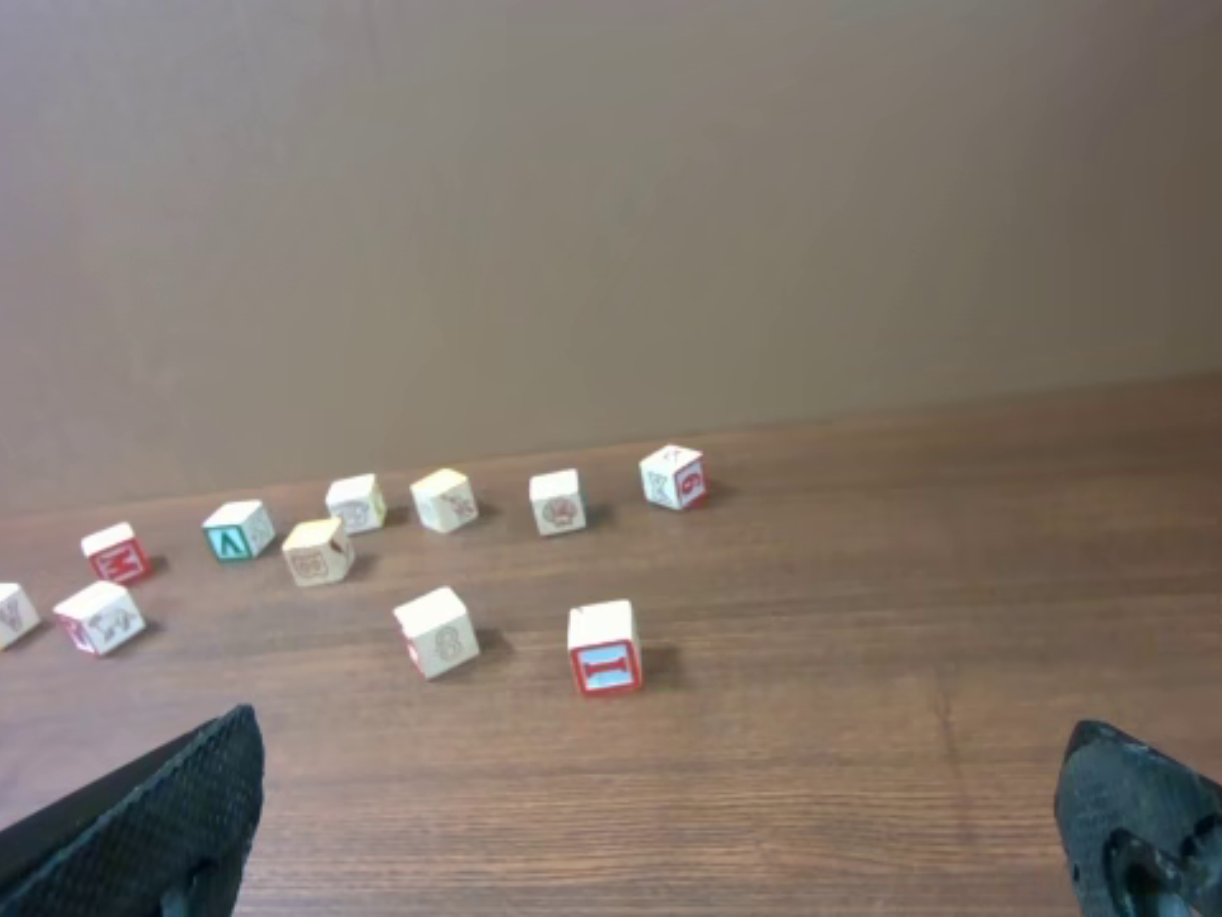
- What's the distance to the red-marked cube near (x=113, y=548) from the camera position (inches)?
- About 21.8in.
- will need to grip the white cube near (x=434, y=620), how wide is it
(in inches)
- Just about 1.2in.
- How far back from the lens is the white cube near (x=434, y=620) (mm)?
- 410mm or so.
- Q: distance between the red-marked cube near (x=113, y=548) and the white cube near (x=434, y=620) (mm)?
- Around 296mm, point to point.
